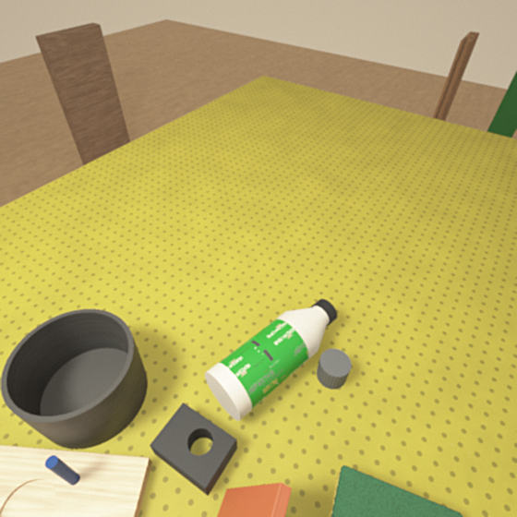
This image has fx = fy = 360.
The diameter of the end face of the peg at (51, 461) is 0.9cm.
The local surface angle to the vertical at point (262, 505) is 27°.
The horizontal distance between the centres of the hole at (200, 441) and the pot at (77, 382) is 13.3cm.
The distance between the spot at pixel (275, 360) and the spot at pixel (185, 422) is 10.3cm.
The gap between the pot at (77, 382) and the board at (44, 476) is 0.5cm.
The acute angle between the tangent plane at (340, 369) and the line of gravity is 90°.
